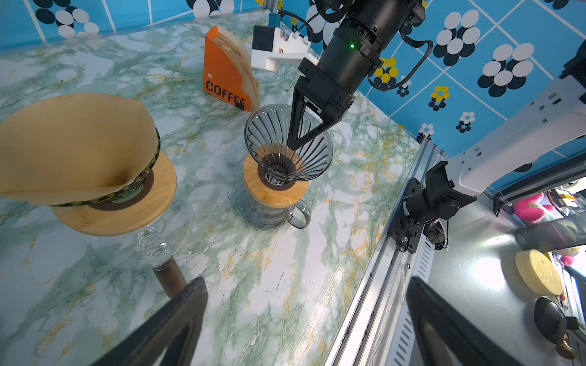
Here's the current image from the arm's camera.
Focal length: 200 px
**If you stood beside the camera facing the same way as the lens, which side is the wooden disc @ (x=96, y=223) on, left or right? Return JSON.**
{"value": "left"}

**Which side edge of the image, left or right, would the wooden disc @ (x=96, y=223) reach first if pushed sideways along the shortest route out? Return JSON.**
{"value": "left"}

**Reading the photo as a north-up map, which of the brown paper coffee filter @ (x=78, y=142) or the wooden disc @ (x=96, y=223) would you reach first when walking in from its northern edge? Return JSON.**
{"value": "the brown paper coffee filter"}

